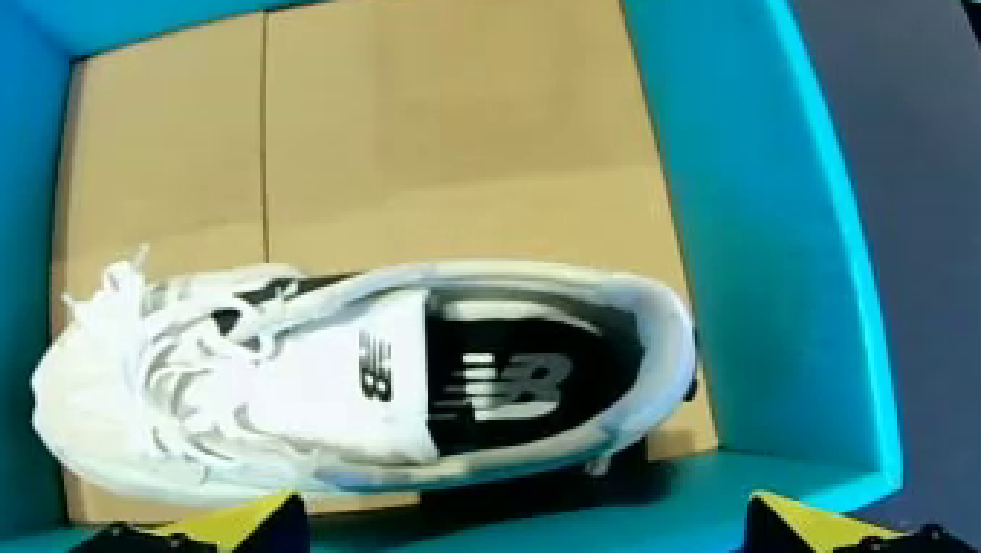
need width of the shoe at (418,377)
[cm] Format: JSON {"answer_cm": 6.8}
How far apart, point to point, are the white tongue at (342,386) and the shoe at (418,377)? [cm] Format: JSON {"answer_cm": 2.6}
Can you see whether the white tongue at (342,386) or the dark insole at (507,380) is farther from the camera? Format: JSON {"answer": "dark insole"}
